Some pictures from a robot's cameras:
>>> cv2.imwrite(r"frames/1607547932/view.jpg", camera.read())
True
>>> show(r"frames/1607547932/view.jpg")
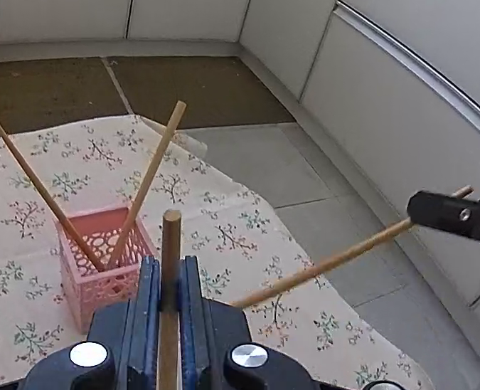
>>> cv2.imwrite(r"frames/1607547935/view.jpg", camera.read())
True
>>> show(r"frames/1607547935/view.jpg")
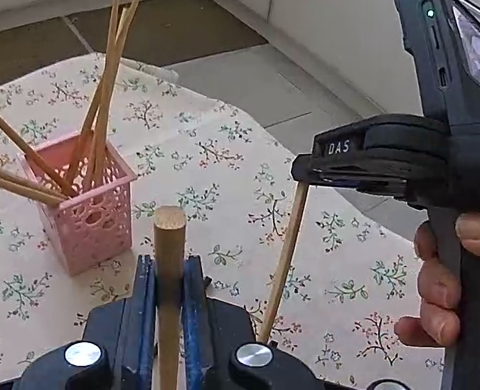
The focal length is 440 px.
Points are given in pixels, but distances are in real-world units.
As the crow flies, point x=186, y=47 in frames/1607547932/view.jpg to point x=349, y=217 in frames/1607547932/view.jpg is 78.7 centimeters.
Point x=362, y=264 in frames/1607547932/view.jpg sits 96.9 centimeters from the camera.
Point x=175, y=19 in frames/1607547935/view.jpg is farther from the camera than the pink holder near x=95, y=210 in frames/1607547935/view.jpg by 93.3 centimeters.
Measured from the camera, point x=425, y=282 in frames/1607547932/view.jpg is 97.7 centimeters away.
